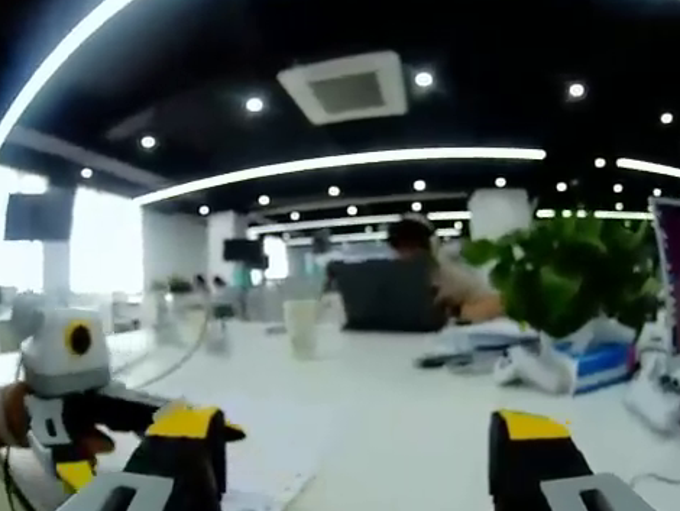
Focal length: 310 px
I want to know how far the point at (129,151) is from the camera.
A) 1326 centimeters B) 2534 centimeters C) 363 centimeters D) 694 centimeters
C
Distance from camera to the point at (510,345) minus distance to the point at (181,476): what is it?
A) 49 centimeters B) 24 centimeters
A
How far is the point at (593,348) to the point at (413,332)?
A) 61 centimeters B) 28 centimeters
A
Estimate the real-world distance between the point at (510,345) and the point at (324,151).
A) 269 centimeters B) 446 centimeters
B
